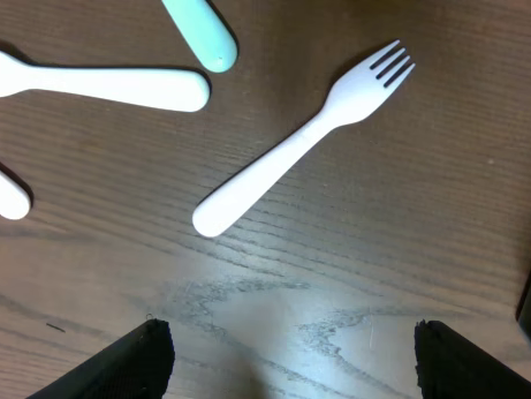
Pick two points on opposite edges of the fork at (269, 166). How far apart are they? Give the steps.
Physical size: about 15.9 cm
Opposite edges: (195, 229), (403, 55)
Size in the image = sqrt((403 - 195)^2 + (229 - 55)^2) = 271 px
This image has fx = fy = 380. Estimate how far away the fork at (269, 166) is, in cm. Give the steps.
Distance = focal length * physical size / size in the image = 380 * 15.9 / 271 = 22.3 cm
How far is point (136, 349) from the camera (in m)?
0.082
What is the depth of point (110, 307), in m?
0.252
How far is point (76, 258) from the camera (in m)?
0.244
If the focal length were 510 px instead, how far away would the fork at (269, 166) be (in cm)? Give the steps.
Distance = focal length * physical size / size in the image = 510 * 15.9 / 271 = 29.9 cm
